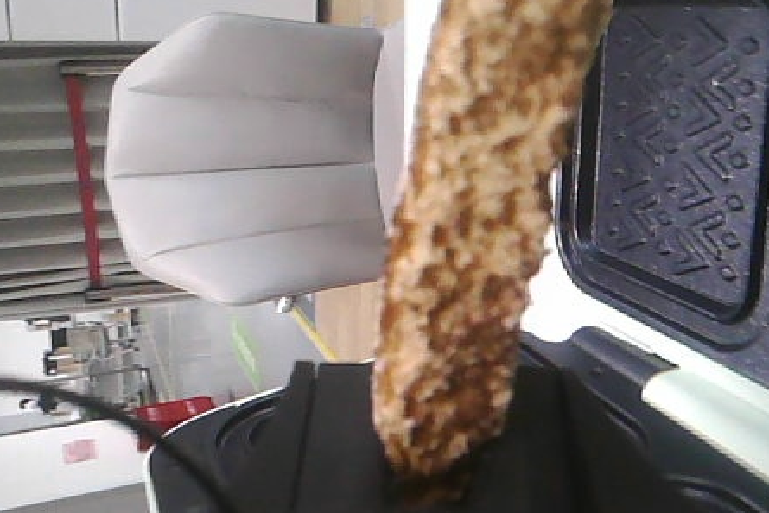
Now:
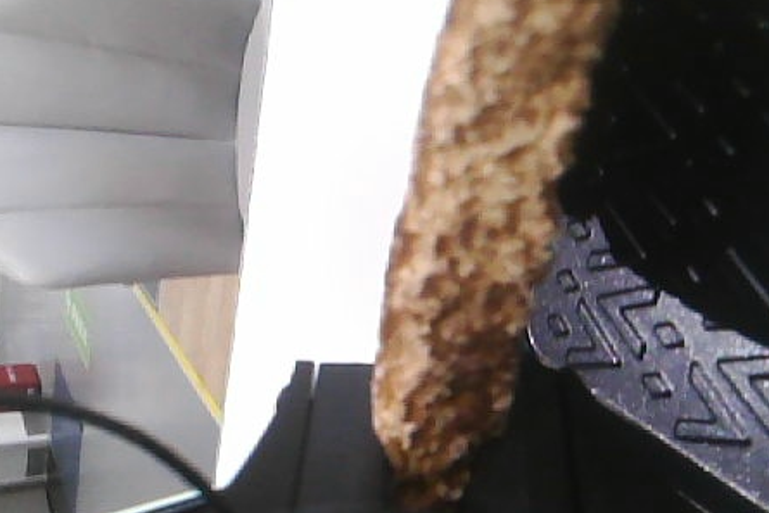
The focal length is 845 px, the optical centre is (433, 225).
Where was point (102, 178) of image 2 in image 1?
[270, 208]
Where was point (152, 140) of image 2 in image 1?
[306, 171]
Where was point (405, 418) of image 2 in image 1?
moved
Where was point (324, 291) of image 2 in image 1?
hidden
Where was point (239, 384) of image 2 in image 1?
hidden
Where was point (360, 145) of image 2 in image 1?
hidden
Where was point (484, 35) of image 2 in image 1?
moved
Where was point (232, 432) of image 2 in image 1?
hidden
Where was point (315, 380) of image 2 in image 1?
on the gripper
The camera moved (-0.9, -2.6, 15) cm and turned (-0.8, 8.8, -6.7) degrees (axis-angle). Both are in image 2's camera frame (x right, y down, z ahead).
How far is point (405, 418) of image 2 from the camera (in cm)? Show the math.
Match in image 1: it moved, so can't triangulate
Estimated depth ≈ 9.0 cm
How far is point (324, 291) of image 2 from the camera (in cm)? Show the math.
Match in image 1: hidden, so can't triangulate
Estimated depth ≈ 42.6 cm
